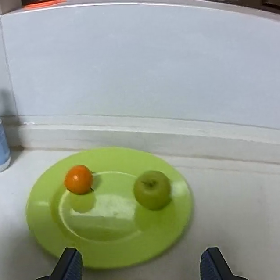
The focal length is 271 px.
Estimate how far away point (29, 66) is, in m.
0.385
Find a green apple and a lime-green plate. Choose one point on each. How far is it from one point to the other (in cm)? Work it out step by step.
Green apple: pixel (153, 189), depth ≈ 33.3 cm
Lime-green plate: pixel (45, 225), depth ≈ 32.4 cm
Gap in the image plane ≈ 14.3 cm
Depth gap = 33.3 − 32.4 = 0.9 cm
Total distance = √(gap in the image plane² + depth gap²) = √(14.3² + 0.9²) = 14.3 cm
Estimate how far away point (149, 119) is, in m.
0.438
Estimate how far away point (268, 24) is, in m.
0.312
